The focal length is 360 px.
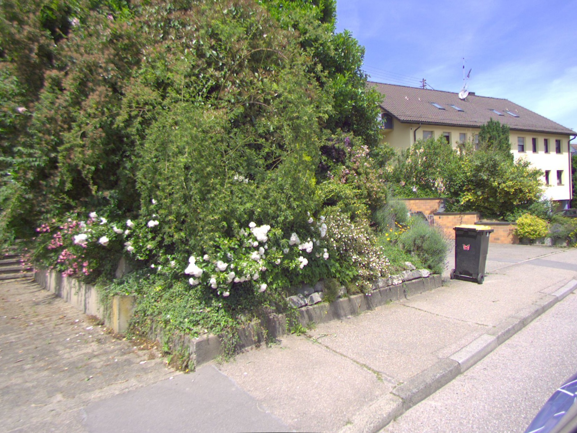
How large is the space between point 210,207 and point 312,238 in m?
1.45

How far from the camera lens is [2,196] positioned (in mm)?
5142

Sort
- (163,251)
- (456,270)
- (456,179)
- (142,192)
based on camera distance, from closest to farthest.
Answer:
1. (142,192)
2. (163,251)
3. (456,270)
4. (456,179)

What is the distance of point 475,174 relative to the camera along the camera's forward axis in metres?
17.1

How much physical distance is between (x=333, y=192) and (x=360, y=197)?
1337 mm

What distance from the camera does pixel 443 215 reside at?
18.0 meters

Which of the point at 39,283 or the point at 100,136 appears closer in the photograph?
the point at 100,136

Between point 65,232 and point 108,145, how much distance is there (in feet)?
3.86

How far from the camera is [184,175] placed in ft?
12.4

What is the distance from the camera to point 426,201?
2014 cm

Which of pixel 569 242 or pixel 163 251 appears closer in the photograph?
pixel 163 251

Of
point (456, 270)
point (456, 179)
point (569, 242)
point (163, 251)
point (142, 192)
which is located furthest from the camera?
point (456, 179)

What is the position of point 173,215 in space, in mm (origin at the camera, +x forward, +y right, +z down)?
(3563, -1152, -14)

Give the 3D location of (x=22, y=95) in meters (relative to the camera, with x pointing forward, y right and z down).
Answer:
(4.33, -3.28, -1.43)

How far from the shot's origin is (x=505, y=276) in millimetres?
7524

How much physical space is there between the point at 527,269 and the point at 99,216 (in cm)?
879

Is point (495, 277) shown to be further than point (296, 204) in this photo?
Yes

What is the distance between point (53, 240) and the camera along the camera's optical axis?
4454 millimetres

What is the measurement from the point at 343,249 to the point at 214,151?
7.20ft

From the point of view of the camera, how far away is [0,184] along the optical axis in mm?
5921

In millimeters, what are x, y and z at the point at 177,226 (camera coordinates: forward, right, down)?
(3585, -1117, 97)

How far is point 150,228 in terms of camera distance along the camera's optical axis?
410 cm

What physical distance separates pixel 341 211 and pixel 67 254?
405cm
